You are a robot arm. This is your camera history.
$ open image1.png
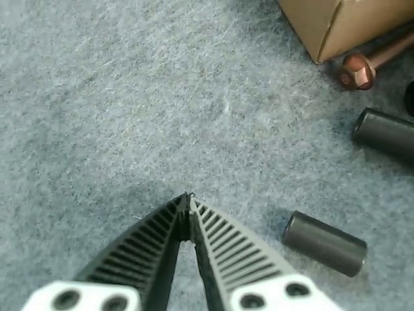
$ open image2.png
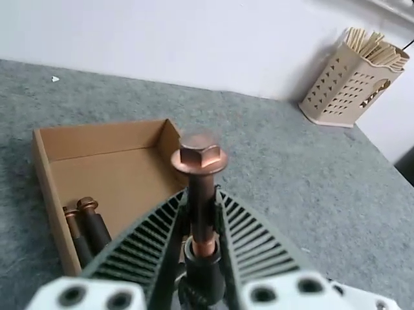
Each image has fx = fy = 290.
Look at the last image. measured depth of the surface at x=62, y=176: 30.5 centimetres
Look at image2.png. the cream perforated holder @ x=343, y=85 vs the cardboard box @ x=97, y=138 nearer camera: the cardboard box
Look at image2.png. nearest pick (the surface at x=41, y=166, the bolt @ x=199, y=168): the bolt @ x=199, y=168
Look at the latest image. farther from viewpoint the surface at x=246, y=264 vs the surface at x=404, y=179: the surface at x=404, y=179
